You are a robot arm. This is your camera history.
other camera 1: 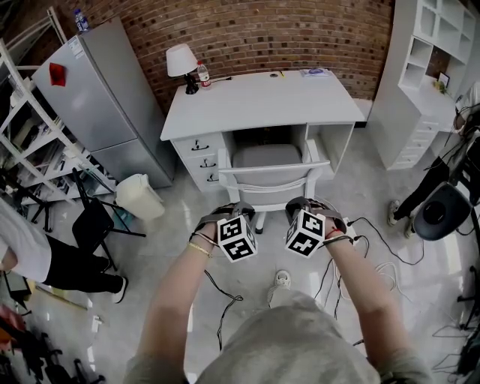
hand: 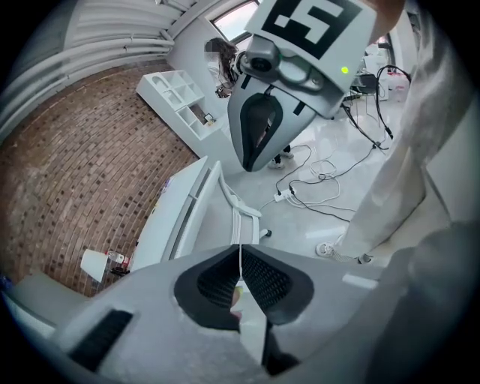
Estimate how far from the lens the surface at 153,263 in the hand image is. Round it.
Around 45 cm.
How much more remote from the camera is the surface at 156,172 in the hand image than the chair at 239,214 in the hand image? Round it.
Roughly 48 cm.
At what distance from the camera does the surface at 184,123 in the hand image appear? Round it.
Estimated at 126 cm.
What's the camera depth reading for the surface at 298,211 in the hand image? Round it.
I'd estimate 95 cm.
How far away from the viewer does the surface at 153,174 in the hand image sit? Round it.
It's roughly 110 cm from the lens.
